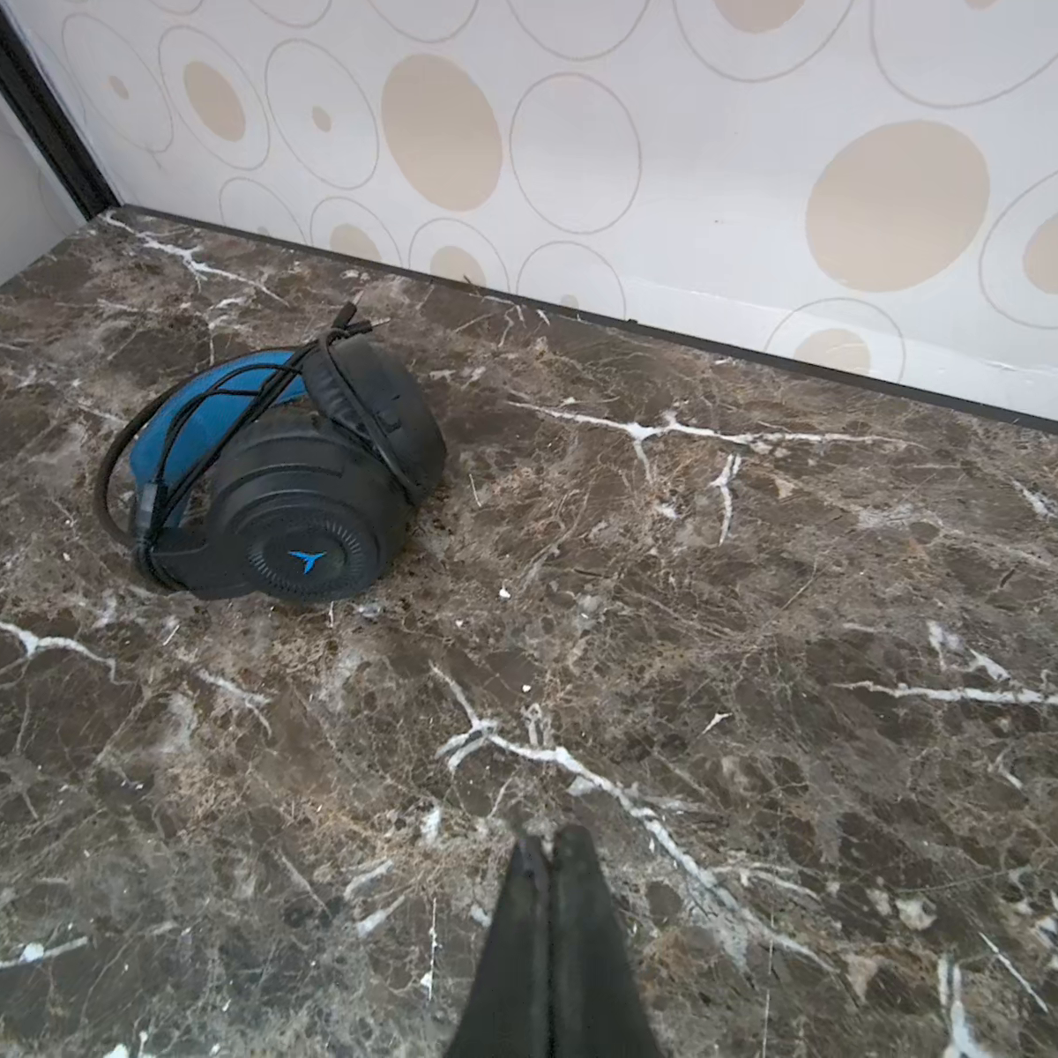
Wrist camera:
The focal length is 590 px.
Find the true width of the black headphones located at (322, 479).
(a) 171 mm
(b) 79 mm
(a)
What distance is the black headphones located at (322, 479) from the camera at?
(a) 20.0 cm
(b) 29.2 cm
(b)
